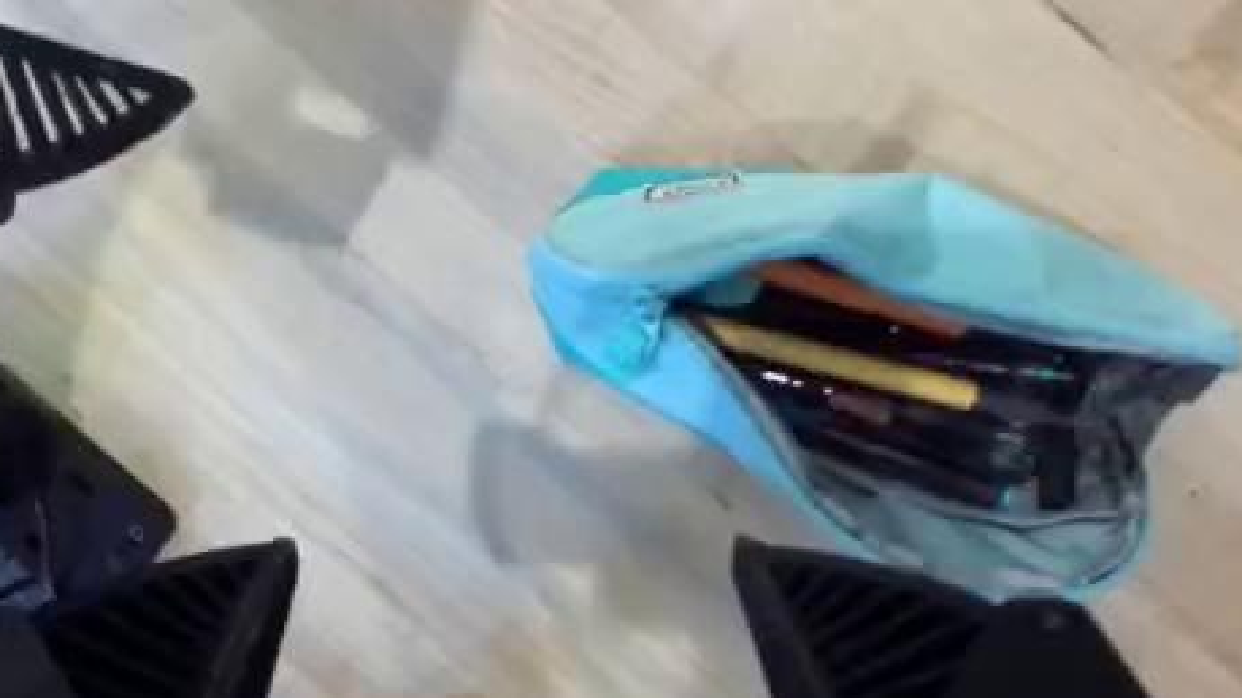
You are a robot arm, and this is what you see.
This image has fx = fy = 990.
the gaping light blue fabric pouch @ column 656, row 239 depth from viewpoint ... 32 centimeters
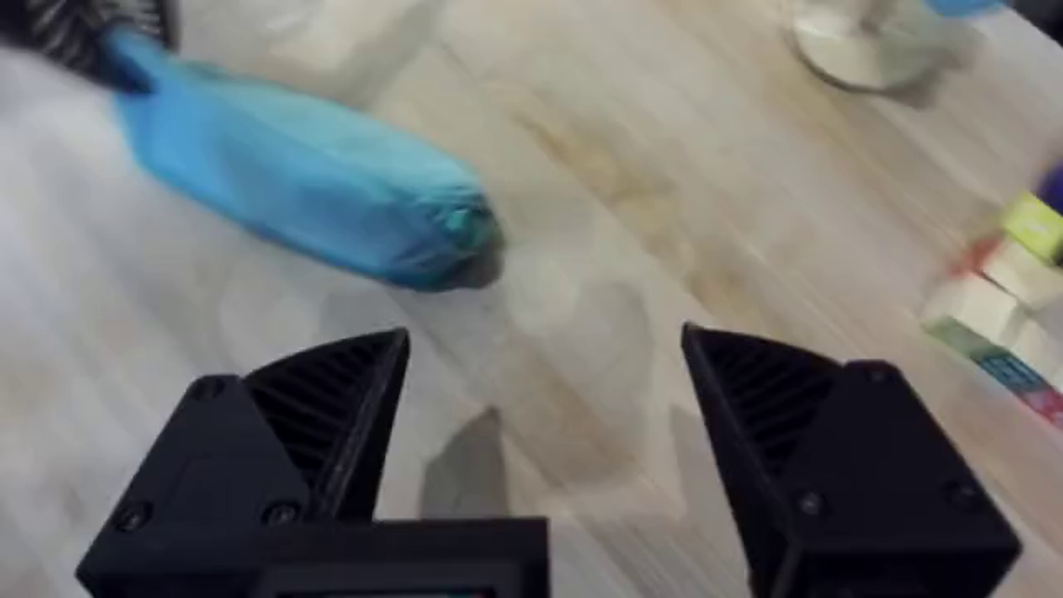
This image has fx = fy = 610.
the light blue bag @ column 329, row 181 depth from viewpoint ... 29 centimeters
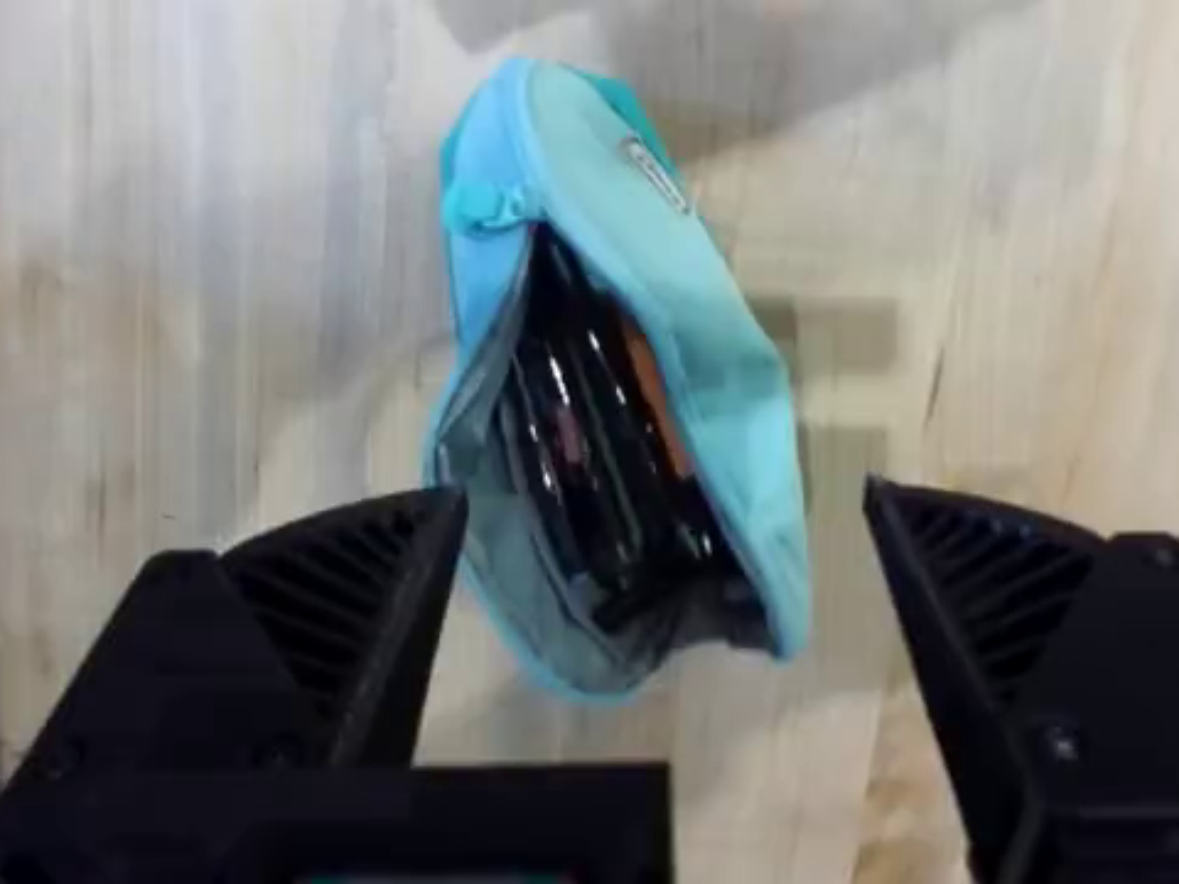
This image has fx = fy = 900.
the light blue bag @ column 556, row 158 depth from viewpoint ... 27 centimeters
